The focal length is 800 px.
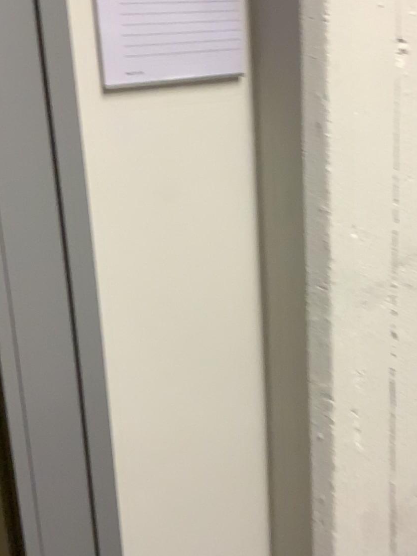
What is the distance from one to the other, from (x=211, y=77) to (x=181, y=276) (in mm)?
271

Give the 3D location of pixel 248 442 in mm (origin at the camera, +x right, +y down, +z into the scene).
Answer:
(63, 256, 1256)

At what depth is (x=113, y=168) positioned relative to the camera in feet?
3.27

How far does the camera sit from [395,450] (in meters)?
1.31

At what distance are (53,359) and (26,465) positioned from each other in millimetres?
134

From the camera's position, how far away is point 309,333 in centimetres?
113

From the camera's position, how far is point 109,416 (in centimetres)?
107

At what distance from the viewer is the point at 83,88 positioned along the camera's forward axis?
94 centimetres

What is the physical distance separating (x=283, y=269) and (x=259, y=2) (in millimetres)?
366

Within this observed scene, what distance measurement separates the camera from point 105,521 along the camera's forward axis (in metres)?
1.10

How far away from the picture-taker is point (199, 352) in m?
1.15

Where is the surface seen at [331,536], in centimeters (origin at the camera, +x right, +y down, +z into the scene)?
(19, 40, 124)

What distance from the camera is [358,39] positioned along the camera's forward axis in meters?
1.04

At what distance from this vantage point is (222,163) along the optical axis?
1099 millimetres

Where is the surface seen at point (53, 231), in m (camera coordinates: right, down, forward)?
(-0.18, -0.05, 0.96)
